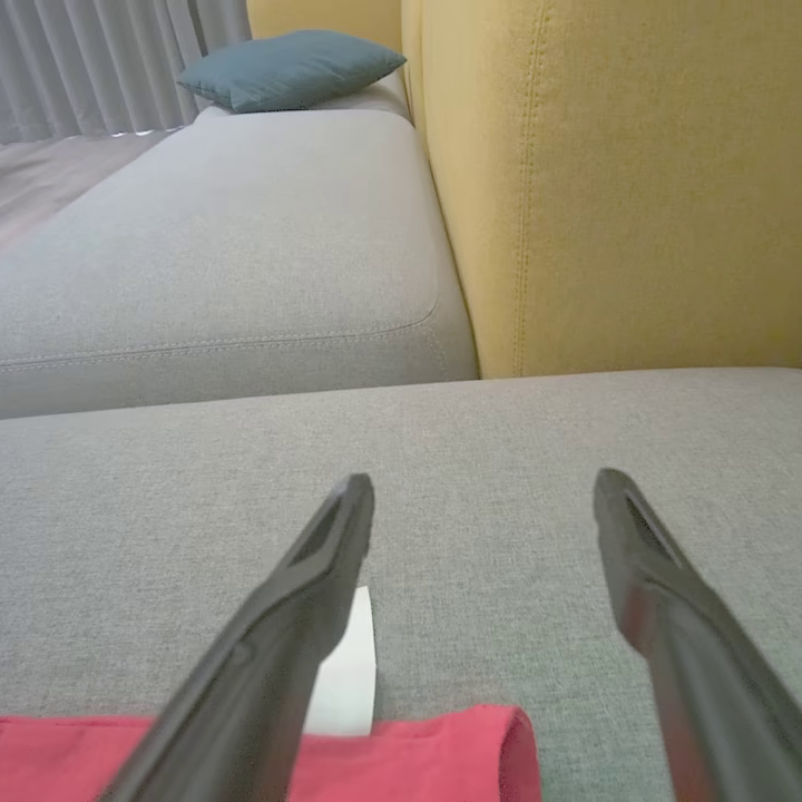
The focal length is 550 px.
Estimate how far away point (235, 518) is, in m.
0.256
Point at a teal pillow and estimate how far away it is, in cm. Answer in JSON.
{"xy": [286, 68], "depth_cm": 131.9}
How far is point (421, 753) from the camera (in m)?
0.166
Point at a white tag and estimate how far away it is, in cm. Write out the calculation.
Location: (348, 668)
Opposite edges: (335, 735), (371, 601)
Span in the image = √((371 - 335)² + (735 - 601)²) = 139 px
Real span ≈ 4.9 cm
Distance from the camera = focal length × real span / span in the image = 550 × 4.9 / 139 = 19.4 cm
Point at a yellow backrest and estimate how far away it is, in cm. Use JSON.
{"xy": [653, 167], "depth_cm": 37.6}
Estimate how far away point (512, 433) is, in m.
0.317
